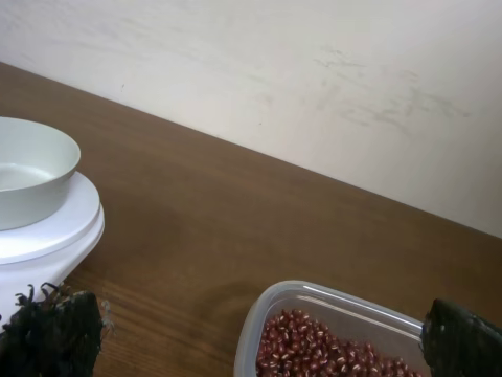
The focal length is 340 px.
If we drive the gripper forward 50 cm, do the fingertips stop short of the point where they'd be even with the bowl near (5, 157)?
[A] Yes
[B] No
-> [B]
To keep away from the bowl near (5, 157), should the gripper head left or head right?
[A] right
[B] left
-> [A]
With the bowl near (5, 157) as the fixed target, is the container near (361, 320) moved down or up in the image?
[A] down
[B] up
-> [B]
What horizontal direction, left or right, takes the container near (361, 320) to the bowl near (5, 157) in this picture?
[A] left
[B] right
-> [A]
